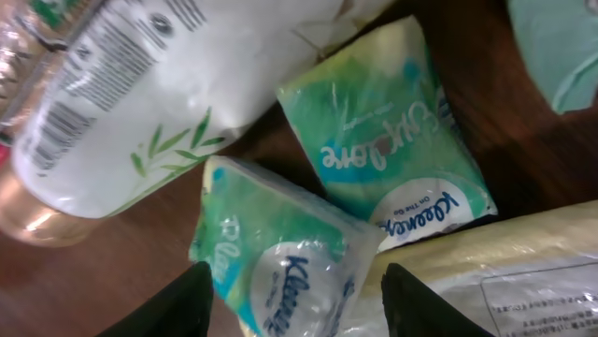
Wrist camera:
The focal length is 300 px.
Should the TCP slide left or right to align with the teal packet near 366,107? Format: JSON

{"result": "right"}

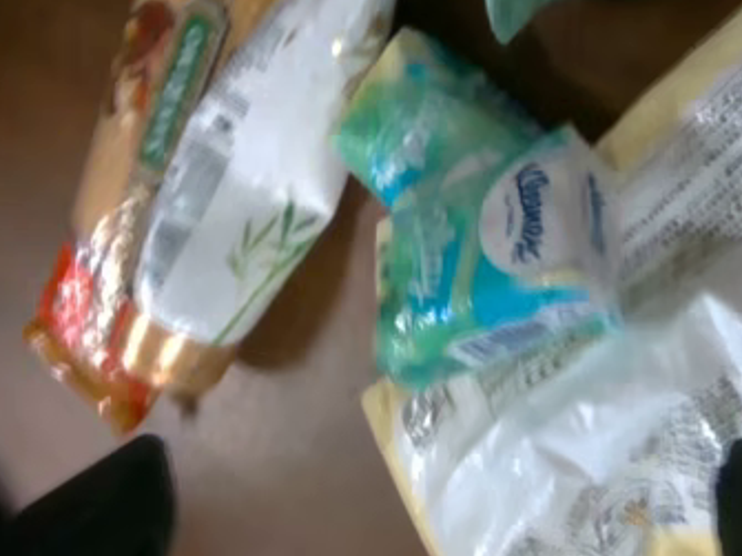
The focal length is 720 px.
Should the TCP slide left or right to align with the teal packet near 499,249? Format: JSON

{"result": "right"}

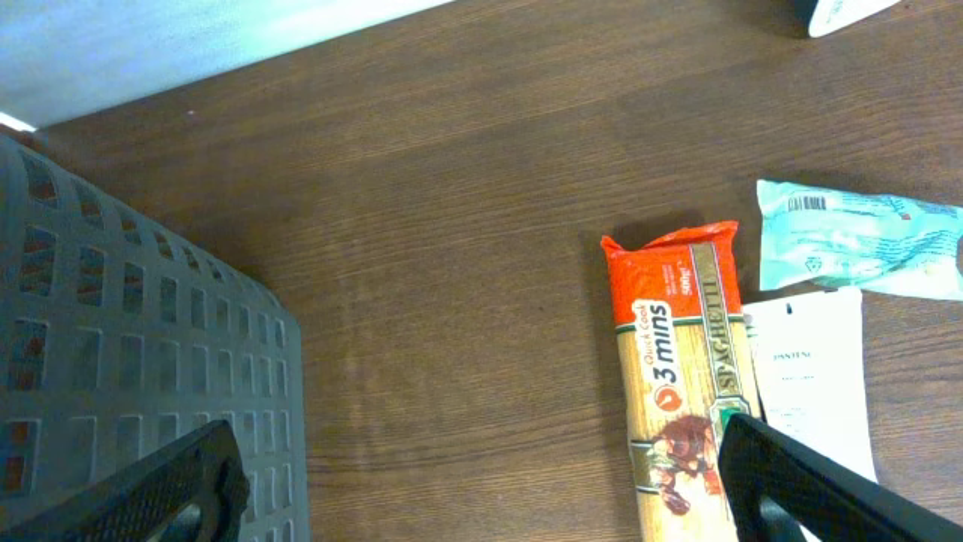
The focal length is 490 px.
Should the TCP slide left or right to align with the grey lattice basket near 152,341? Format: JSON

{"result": "left"}

